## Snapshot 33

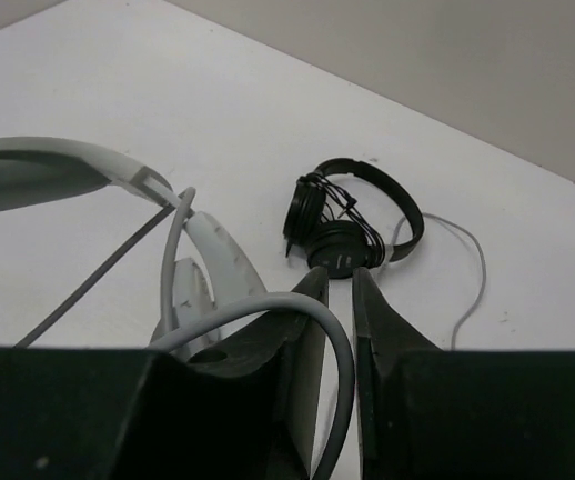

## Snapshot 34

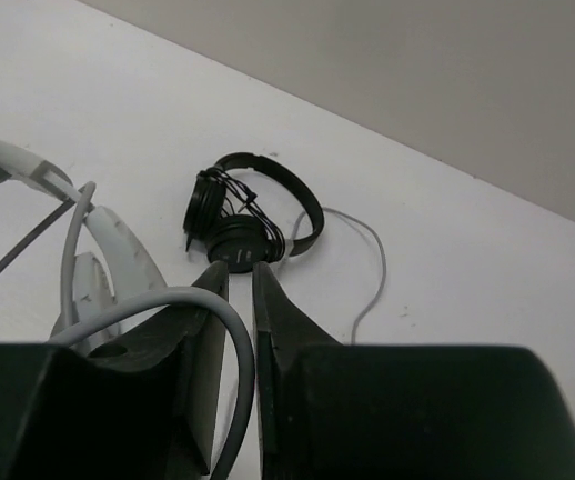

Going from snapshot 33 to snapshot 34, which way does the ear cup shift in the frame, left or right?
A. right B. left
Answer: B
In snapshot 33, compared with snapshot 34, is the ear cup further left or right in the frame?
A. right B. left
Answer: A
